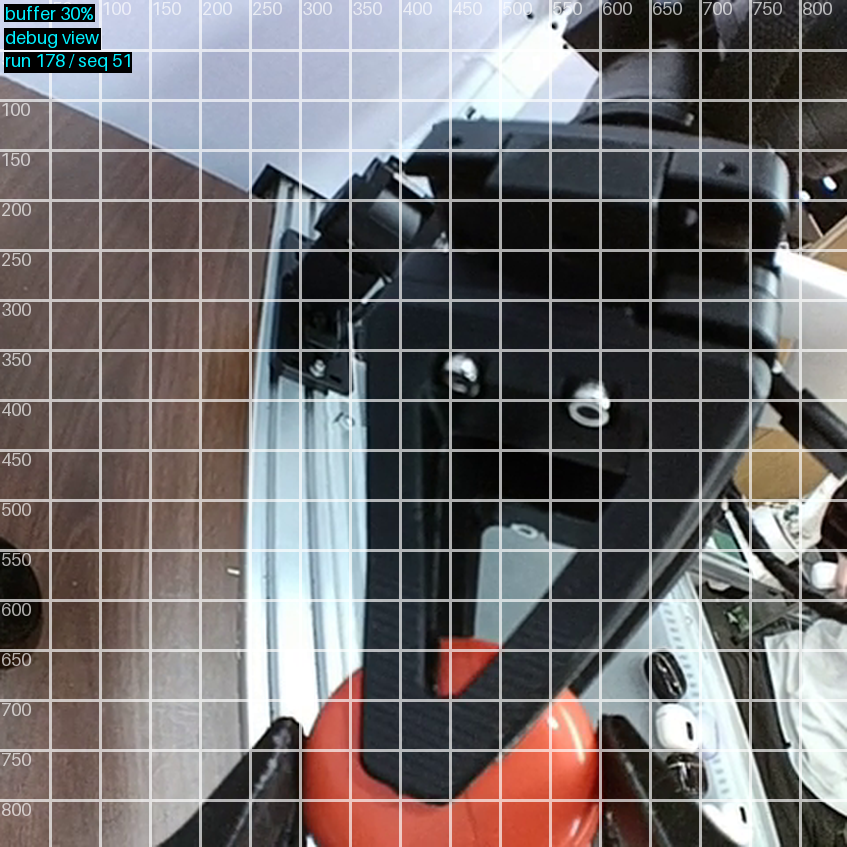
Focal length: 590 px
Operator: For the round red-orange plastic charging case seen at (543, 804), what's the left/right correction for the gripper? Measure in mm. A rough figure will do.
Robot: Roughly 14 mm to the right.
